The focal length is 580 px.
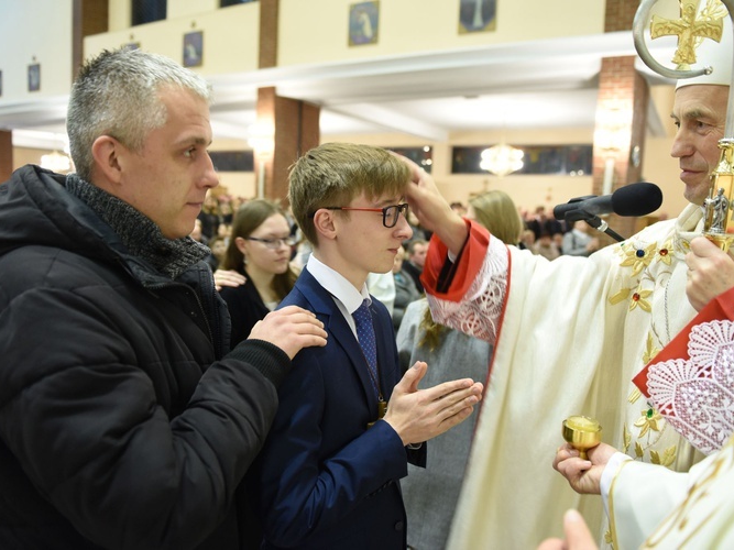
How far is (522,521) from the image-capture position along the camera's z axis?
162cm

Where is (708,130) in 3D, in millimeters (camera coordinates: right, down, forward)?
(847, -359, 1448)

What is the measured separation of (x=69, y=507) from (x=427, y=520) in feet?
5.73

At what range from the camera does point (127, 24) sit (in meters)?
12.4

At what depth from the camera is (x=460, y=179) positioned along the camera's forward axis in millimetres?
17018

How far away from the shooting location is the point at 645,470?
106 centimetres

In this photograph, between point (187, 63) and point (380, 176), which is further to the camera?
point (187, 63)

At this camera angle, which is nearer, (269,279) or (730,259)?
(730,259)

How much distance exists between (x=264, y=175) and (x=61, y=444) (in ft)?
33.1

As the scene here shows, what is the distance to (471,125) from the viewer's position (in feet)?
50.9

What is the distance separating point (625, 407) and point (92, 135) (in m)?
1.44

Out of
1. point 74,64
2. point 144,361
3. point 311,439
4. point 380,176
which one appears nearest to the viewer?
point 144,361

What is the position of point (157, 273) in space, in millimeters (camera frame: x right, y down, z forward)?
(-409, -3, 1140)

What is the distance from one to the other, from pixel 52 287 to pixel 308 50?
9466 millimetres

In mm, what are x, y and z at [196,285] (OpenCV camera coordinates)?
(-380, 23, 1298)

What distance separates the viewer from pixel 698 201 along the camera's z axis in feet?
4.82

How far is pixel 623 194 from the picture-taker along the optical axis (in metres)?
1.45

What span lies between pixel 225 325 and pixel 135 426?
0.47m

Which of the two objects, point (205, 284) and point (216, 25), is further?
point (216, 25)

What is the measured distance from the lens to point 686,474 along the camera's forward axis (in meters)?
1.00

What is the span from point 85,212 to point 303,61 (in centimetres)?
929

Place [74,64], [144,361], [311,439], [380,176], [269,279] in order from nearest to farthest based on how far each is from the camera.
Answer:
1. [144,361]
2. [311,439]
3. [380,176]
4. [269,279]
5. [74,64]

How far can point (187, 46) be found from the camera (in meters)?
11.1
